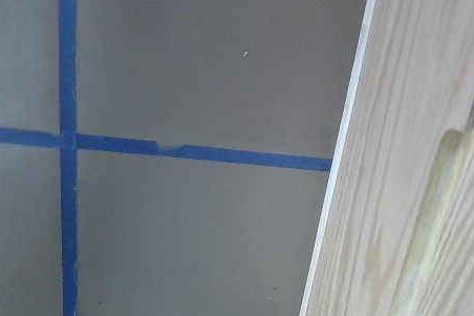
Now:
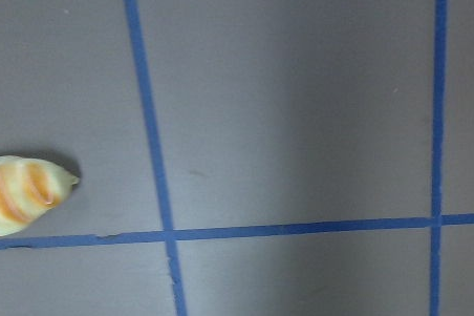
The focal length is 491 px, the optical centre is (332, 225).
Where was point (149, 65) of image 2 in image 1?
out of view
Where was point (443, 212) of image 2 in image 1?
[78, 130]
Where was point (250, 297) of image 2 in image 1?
out of view
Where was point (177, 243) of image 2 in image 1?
out of view
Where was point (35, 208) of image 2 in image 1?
out of view
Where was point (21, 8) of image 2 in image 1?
out of view
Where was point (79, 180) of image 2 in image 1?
out of view
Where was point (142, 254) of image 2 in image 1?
out of view
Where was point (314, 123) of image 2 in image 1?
out of view
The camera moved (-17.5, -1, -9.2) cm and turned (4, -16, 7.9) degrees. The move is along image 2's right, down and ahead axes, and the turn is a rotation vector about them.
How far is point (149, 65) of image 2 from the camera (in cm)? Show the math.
In image 1: out of view, so can't triangulate
Depth by eye ≈ 38.9 cm
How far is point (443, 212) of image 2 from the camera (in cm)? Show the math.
In image 1: (78, 130)
Lens distortion: small
With the camera's turn undone = (78, 130) rotated by (-4, 16, -7.9) degrees = (227, 196)
Parallax in x = 227 - 443 = -216 px
Pixels from centre = 227 - 332 = -105 px
Depth = (focal length × move right - pixels from centre × move ahead) / parallax = (491 × (-17.5) - (-105) × (-9.2)) / (-216) = (-8592.5 - 966) / (-216) = -9558.5 / (-216) = 44.3 cm
